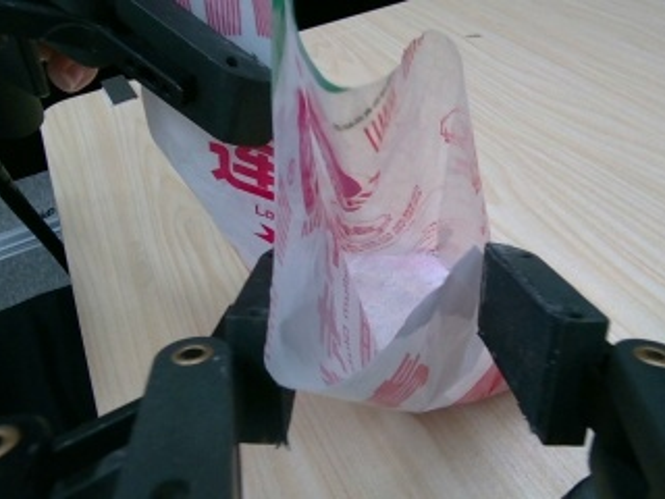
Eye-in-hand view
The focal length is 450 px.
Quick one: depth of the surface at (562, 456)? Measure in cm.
17.4 centimetres

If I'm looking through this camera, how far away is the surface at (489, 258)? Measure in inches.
3.8 inches

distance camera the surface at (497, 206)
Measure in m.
0.270 metres

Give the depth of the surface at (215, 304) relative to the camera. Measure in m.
0.240 metres

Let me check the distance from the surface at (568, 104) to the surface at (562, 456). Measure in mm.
267 millimetres

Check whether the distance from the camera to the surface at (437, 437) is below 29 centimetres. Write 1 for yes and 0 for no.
1

